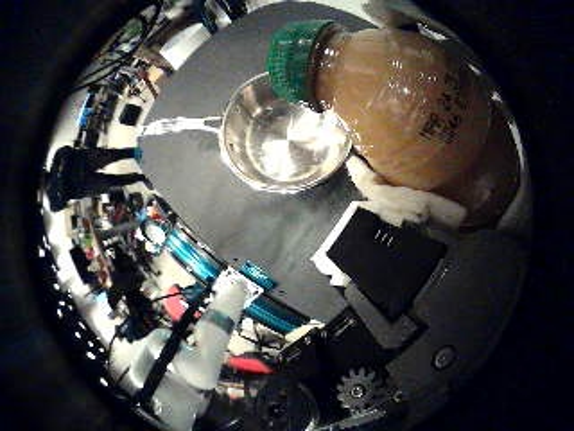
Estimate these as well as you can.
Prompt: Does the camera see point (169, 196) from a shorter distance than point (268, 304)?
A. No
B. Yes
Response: B

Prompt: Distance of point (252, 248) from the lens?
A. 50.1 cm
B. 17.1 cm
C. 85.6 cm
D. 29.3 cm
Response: D

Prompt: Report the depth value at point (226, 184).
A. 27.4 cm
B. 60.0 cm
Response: A

